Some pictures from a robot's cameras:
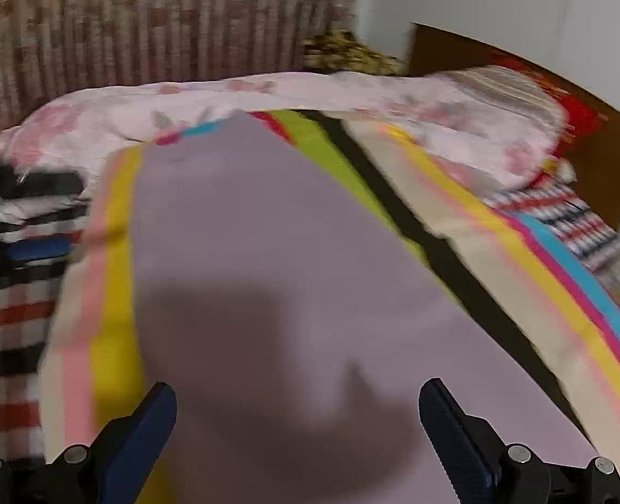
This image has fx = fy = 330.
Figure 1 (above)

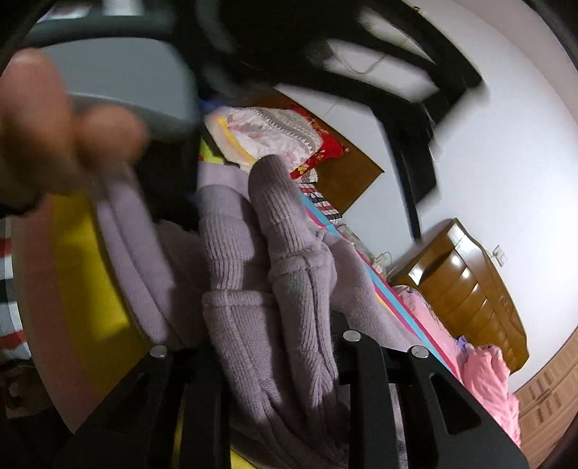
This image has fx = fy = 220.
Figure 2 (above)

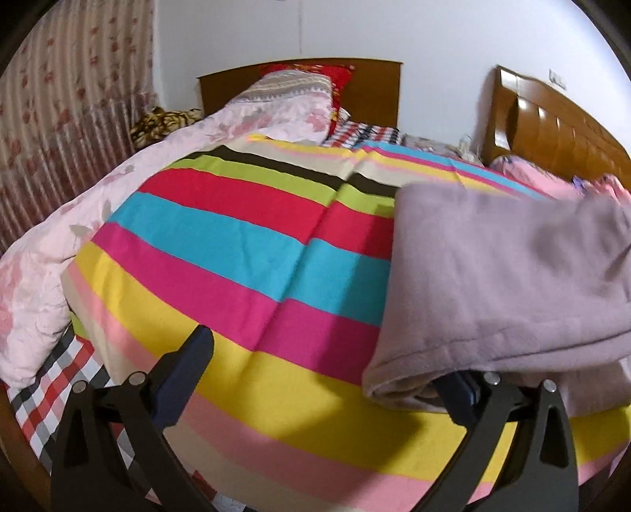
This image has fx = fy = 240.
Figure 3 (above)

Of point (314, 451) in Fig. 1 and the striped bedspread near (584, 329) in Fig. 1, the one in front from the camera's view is point (314, 451) in Fig. 1.
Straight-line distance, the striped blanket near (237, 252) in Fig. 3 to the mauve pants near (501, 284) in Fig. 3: 192 mm.
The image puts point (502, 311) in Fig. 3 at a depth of 82 mm.
